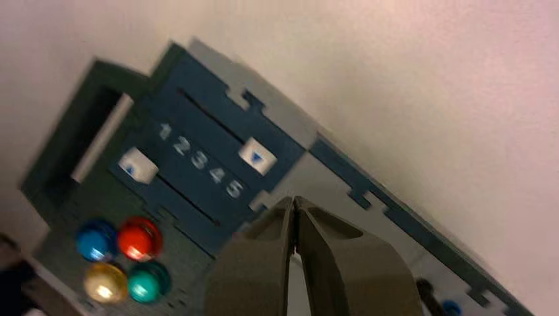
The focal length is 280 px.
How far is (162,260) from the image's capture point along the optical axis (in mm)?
202

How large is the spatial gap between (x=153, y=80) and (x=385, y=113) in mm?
192

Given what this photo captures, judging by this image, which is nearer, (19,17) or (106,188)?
(106,188)

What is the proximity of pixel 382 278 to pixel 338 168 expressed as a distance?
0.363ft

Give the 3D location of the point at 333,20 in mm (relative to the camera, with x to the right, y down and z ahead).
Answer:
(49, -119, 245)

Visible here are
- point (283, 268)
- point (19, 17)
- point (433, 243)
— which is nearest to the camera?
point (283, 268)

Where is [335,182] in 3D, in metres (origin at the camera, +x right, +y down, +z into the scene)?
(0.037, 0.017, 0.179)

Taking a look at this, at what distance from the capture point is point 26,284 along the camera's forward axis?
1.055ft

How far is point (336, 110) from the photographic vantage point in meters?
0.26

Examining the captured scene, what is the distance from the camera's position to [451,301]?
7.17 inches

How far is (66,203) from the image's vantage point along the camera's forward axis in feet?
0.67

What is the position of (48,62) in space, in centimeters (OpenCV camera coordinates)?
(-23.2, -9.5, 28.1)

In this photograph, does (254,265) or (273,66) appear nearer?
(254,265)

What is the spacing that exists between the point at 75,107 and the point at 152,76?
6.1 centimetres

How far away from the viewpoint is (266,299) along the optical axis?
2.71 inches

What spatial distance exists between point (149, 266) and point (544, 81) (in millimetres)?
348

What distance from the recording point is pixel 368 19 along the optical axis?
0.24m

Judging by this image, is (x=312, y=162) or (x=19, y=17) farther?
(x=19, y=17)

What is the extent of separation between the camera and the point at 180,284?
203 millimetres

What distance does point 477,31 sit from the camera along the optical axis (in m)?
0.23

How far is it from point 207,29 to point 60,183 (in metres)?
0.18

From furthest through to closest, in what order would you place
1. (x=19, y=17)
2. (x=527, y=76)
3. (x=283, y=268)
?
(x=19, y=17)
(x=527, y=76)
(x=283, y=268)

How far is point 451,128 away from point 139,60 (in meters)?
0.30
